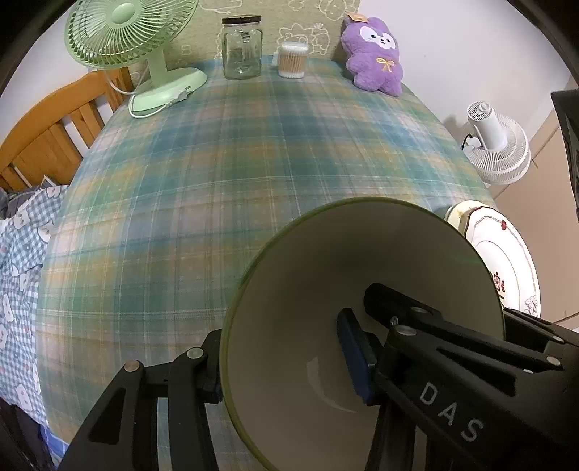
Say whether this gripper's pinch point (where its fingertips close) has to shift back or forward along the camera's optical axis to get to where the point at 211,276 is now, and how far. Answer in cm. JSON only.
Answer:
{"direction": "forward", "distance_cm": 4.4}

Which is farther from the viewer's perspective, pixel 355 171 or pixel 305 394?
pixel 355 171

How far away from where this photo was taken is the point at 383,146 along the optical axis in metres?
0.269

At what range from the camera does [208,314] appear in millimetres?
162

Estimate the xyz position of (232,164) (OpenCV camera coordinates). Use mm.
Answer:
(-66, -97, 226)

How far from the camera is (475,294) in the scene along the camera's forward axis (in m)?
0.084

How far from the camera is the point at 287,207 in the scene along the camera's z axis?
20.8 cm

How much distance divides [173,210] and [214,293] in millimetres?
97

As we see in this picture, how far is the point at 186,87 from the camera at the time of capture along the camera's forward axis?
278 mm

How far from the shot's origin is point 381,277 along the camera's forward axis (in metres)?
0.117

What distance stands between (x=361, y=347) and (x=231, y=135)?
27.2 centimetres

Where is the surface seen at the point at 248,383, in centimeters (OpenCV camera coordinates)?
(-1.6, 4.8, 7.0)

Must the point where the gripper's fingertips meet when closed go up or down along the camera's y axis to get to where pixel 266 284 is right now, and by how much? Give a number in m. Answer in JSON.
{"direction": "up", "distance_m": 0.023}

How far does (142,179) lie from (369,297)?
0.864 ft

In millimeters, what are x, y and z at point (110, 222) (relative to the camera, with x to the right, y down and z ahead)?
(-199, -33, 184)

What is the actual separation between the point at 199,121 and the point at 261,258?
290 millimetres

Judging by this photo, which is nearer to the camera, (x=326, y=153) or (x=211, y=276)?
(x=211, y=276)

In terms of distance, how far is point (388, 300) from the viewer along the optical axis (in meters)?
0.101

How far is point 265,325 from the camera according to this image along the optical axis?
0.088 metres

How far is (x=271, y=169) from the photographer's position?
22.7cm

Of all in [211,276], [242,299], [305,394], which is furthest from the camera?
[211,276]

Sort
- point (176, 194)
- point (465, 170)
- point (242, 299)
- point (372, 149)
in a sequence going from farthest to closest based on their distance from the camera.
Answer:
1. point (465, 170)
2. point (372, 149)
3. point (176, 194)
4. point (242, 299)

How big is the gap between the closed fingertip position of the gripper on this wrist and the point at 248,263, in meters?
0.068

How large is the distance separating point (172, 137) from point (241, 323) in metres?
0.287

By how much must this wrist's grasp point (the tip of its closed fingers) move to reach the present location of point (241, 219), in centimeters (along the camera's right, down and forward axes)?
(-4.5, -6.5, 6.8)

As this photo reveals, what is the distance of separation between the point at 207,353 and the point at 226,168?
7.89 inches

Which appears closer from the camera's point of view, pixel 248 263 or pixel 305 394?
pixel 305 394
